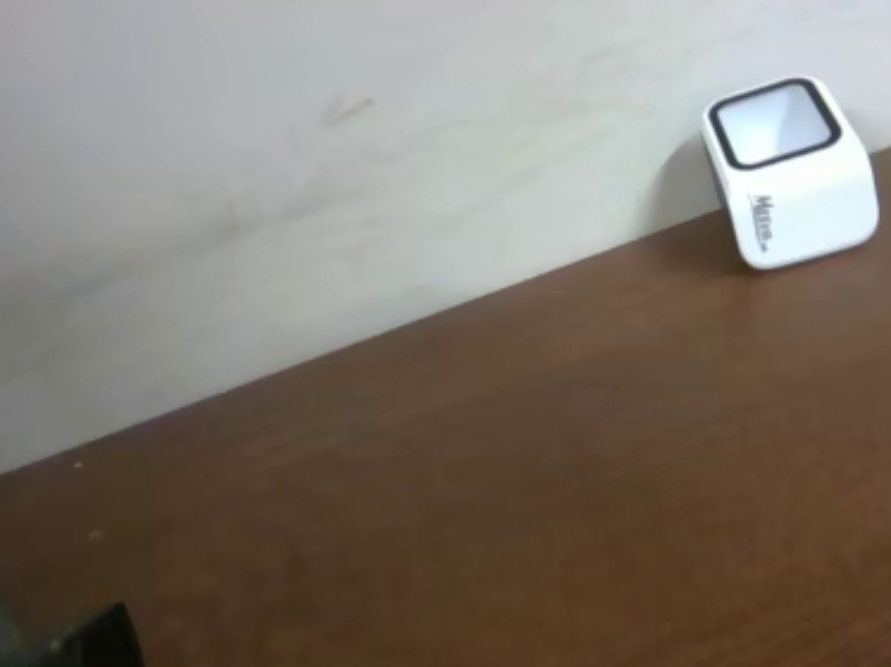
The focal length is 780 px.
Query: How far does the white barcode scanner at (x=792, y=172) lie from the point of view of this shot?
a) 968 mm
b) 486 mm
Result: b
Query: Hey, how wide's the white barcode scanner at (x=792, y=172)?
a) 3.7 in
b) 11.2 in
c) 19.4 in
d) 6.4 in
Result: a
